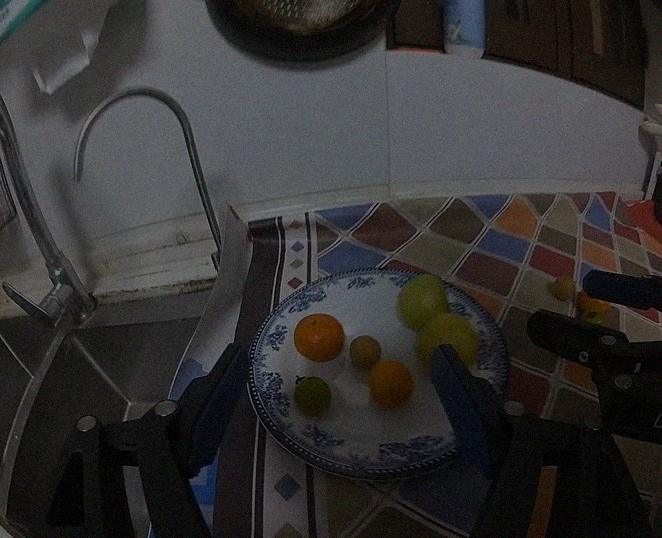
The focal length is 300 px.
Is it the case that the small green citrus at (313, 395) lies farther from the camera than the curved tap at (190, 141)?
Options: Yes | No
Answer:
No
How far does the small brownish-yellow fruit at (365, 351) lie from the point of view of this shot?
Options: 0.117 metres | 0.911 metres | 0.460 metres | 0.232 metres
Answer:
0.232 metres
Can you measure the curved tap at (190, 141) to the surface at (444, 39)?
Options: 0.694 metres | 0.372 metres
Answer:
0.372 metres
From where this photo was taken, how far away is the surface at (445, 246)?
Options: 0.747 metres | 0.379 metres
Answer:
0.379 metres
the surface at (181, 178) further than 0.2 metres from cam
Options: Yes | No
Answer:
Yes
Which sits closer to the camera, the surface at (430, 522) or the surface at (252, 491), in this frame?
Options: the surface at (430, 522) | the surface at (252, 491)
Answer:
the surface at (430, 522)
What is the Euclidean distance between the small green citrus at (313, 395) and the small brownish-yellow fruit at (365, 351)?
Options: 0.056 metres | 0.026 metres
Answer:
0.056 metres
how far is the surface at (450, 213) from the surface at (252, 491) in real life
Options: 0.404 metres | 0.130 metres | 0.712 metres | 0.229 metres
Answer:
0.404 metres
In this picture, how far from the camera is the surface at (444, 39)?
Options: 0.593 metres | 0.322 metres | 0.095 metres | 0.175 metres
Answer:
0.322 metres
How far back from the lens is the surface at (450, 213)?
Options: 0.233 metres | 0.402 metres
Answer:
0.402 metres
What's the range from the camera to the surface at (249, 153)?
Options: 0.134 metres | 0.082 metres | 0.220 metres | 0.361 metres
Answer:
0.361 metres
